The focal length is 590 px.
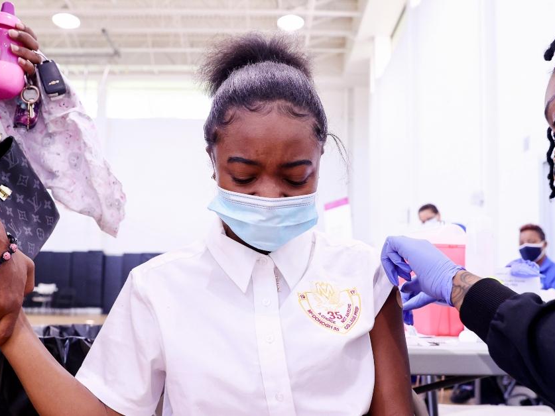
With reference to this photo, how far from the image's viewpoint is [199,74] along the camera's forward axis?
136cm

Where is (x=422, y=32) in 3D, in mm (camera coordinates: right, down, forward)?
(1628, -1977, 6676)

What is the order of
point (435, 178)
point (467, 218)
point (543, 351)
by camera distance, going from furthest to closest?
point (435, 178) → point (467, 218) → point (543, 351)

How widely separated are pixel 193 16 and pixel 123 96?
255cm

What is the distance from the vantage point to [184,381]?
1.03 m

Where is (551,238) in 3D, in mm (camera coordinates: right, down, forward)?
(2016, 222, 4371)

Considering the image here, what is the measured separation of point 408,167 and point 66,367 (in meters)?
6.30

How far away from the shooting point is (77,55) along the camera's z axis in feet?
32.5

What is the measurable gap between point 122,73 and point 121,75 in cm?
4

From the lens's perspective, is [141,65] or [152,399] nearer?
[152,399]

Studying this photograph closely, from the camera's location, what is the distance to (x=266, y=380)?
3.38 ft

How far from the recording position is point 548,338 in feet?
2.61

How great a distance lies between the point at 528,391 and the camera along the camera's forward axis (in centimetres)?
361

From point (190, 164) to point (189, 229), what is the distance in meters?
1.17

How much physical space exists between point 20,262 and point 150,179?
9934 mm

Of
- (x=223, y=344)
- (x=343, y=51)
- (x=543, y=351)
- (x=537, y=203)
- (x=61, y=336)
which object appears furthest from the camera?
(x=343, y=51)

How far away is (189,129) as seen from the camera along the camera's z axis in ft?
34.8

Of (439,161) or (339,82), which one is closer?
(439,161)

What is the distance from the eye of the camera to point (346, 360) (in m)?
1.07

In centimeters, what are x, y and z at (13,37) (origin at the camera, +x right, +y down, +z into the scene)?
(-49, -32, 110)

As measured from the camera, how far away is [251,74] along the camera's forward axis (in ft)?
4.00

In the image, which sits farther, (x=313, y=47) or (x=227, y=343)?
(x=313, y=47)

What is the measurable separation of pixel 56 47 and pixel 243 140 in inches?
393
